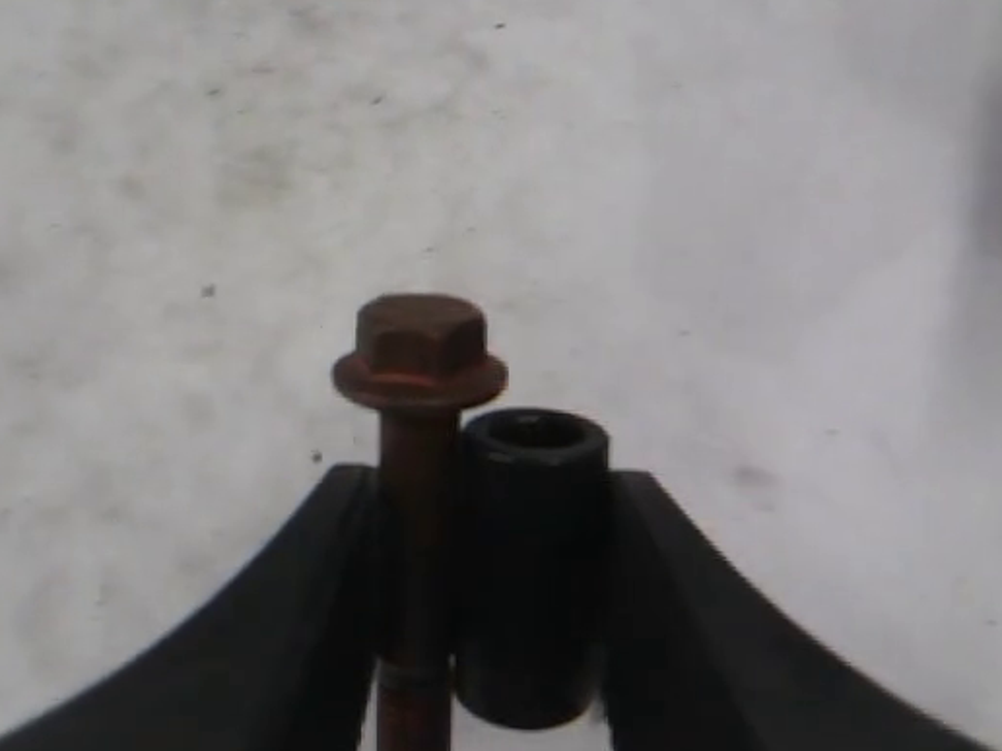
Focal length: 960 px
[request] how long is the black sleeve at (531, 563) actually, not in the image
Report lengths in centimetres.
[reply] ~3.7 cm
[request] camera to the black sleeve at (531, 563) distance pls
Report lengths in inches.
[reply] ~4.3 in
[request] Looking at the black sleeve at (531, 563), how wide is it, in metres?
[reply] ~0.017 m
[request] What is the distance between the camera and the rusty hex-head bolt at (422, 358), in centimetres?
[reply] ~10.8 cm
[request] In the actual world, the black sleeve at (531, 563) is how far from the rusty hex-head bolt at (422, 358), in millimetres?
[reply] ~26 mm
